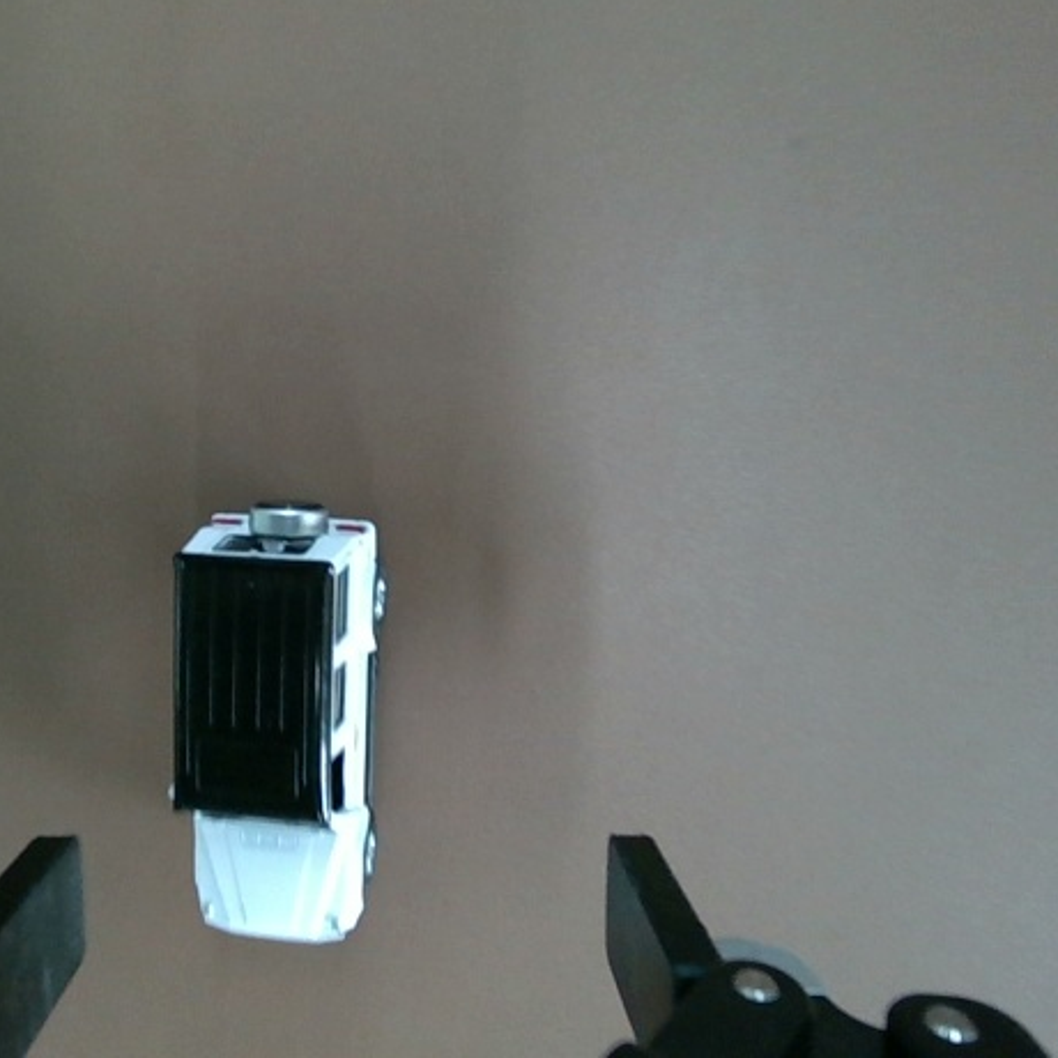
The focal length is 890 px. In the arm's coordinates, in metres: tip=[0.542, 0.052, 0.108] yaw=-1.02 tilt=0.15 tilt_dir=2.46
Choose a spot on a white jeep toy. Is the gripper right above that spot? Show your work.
White jeep toy: pixel (281, 585)
Going straight down, the gripper lands at: (421, 669)
Error right in the image ≈ -0.030 m
Error up in the image ≈ 0.036 m
Image right, in the arm's axes = (cos(yaw), sin(yaw)) = (cos(-1.02), sin(-1.02)) = (0.523, -0.852)
Image up, in the arm's axes = (-sin(yaw), cos(yaw)) = (0.852, 0.523)
Move = error right * image right + error up * image up = -0.030 * (0.523, -0.852) + 0.036 * (0.852, 0.523) = (0.015, 0.044) m
Goal = tip + move = (0.542, 0.052) + (0.015, 0.044) = (0.557, 0.096) m
Distance to move = sqrt(0.015^2 + 0.044^2) = 0.046 m
Lined up (within 0.02 m)? 0.046 >= 0.02, so no
